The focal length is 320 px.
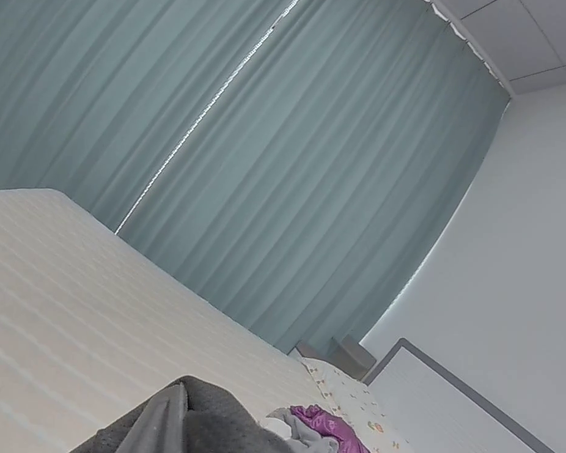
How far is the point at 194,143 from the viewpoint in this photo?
1654 mm

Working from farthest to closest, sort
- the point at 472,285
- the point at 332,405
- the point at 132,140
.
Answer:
the point at 472,285 → the point at 132,140 → the point at 332,405

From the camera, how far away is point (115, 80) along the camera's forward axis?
147.6 centimetres

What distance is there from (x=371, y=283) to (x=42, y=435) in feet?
6.60

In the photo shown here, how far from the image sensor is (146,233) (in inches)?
64.35

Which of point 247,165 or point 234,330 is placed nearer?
point 234,330

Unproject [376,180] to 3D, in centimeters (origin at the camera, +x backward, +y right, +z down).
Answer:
(-200.2, 58.7, -28.0)

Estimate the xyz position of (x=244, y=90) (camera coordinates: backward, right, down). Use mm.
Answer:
(-1699, -191, -759)

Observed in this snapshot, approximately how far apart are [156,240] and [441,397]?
166.2cm

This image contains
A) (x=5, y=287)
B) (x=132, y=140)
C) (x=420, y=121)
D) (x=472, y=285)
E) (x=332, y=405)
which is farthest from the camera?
(x=420, y=121)

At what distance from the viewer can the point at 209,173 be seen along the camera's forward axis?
1697 millimetres

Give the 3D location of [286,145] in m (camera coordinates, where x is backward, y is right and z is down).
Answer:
(-1.807, 0.028, -0.460)

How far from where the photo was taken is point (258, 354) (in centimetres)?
129.8

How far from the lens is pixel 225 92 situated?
1.67 meters

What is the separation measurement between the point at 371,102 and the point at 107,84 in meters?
1.56

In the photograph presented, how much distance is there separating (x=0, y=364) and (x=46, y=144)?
156.1 cm

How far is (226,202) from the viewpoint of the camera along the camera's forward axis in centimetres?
174.6

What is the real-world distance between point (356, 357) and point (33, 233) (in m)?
1.87

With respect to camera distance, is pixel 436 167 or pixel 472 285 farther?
pixel 436 167

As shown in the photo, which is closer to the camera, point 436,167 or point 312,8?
point 312,8

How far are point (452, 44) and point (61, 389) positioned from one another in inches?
110.71

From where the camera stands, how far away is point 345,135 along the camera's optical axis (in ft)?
6.25

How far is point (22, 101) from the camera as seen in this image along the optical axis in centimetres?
132.3
